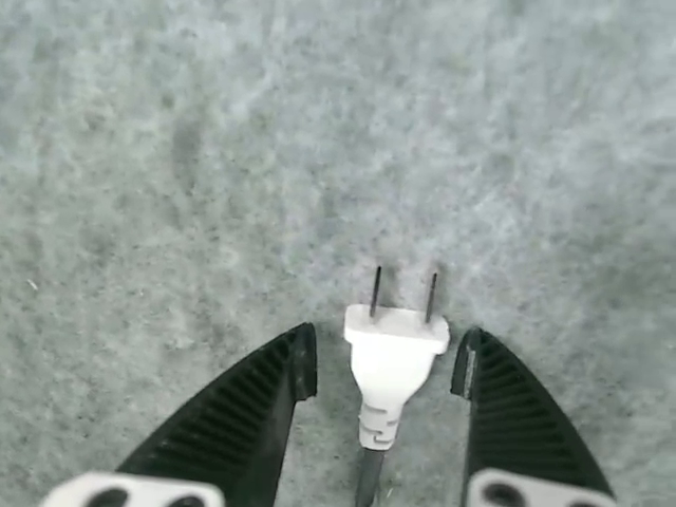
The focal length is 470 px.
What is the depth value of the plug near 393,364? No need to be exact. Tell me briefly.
The plug near 393,364 lies at roughly 119 millimetres from the camera.
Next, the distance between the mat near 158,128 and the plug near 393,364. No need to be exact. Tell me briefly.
The 3D distance between the mat near 158,128 and the plug near 393,364 comes to 78 millimetres.
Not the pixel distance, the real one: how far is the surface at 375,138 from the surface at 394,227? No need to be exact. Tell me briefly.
The surface at 375,138 and the surface at 394,227 are 20 millimetres apart.
